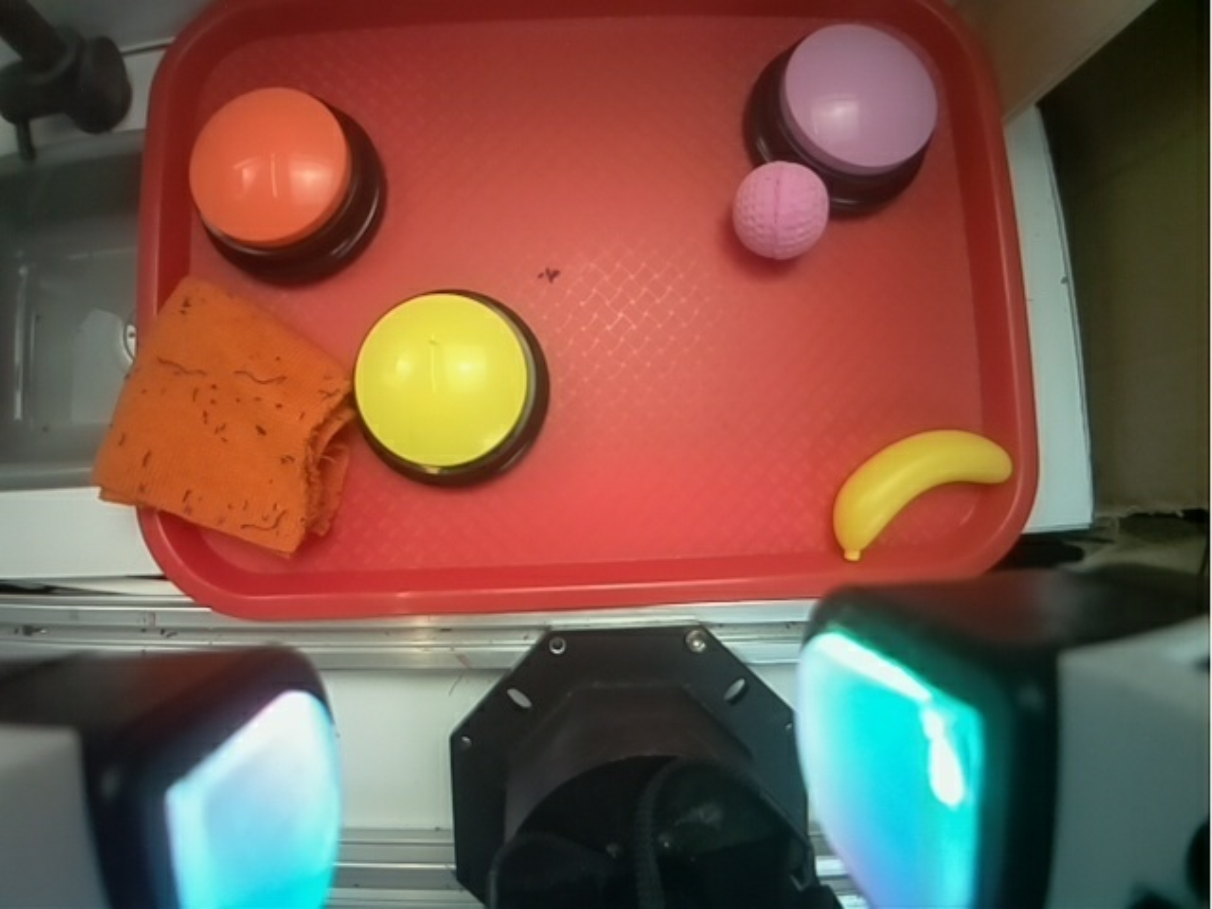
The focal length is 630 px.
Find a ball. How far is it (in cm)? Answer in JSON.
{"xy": [781, 207], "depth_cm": 26.0}
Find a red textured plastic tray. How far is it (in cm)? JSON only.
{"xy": [553, 141], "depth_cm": 29.3}
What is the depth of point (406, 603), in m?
0.273
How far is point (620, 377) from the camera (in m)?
0.289
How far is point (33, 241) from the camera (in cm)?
29.0
